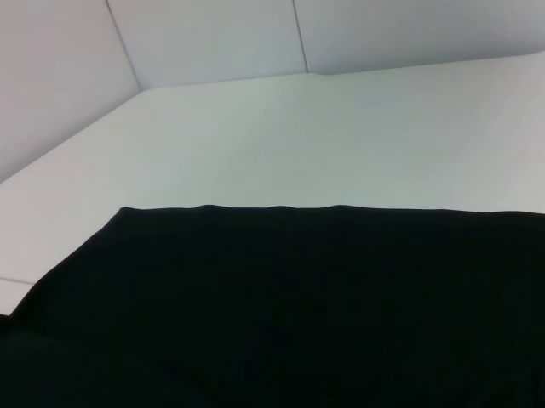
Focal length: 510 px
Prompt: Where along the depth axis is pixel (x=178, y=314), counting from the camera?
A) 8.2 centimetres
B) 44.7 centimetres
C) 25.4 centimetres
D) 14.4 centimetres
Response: B) 44.7 centimetres

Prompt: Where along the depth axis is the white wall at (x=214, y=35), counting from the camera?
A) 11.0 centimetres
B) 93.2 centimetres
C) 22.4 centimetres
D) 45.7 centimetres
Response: B) 93.2 centimetres

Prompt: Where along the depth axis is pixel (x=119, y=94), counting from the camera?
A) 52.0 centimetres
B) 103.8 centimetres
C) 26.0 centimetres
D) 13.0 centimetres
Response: B) 103.8 centimetres

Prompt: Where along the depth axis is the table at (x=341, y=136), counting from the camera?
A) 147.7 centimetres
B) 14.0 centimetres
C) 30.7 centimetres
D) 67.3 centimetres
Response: D) 67.3 centimetres

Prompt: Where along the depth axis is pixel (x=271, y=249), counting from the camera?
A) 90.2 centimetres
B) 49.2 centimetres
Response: B) 49.2 centimetres

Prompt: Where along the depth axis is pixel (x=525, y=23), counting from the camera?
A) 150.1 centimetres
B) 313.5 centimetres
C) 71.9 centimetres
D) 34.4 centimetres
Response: C) 71.9 centimetres

